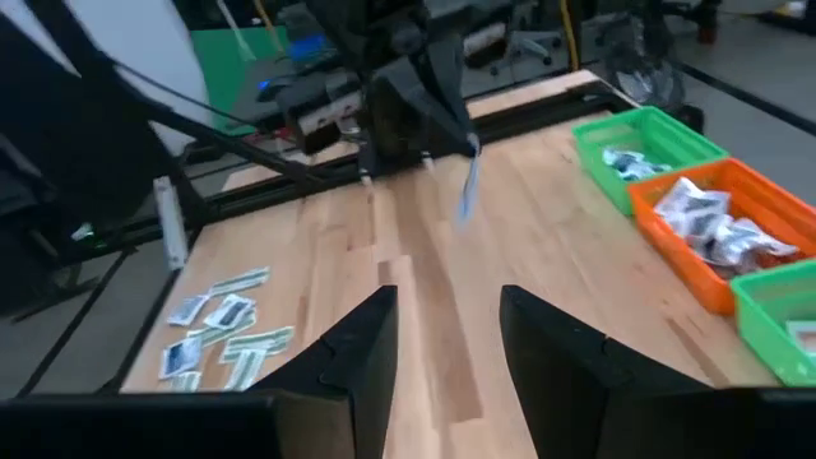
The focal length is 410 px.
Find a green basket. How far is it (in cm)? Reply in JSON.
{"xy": [774, 292], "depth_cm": 31.7}
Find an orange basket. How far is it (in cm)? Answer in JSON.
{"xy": [763, 203], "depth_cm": 39.2}
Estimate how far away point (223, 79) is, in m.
3.22
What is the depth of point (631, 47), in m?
1.93
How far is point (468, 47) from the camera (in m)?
0.31
